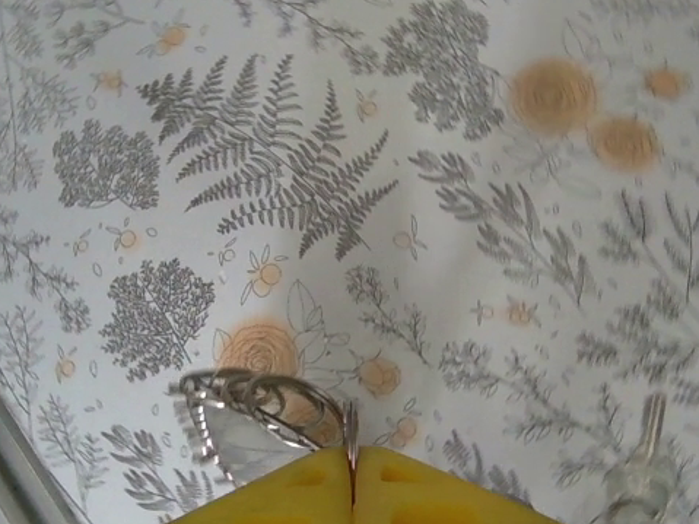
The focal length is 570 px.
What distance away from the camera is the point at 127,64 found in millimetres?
325

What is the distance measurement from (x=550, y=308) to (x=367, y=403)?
0.309 ft

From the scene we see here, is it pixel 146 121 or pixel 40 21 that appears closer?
pixel 146 121

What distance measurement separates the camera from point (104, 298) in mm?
292

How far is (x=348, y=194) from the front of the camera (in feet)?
0.940

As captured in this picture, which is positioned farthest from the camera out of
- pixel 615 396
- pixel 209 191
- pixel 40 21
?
pixel 40 21

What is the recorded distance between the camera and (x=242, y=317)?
0.279 metres

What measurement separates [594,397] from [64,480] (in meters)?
0.250

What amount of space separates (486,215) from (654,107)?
0.319ft

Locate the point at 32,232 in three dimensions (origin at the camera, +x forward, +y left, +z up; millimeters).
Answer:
(308, 173, 16)

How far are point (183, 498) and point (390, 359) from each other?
0.116m

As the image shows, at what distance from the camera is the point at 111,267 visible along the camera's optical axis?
296 millimetres

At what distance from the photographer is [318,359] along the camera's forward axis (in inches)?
10.59

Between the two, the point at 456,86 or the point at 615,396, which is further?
the point at 456,86

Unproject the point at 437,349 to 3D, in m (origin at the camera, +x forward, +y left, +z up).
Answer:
(0.262, -0.040, -0.040)

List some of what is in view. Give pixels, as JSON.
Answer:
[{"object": "keyring", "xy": [256, 406]}]

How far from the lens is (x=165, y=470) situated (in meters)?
0.267

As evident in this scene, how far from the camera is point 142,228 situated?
29.9 cm
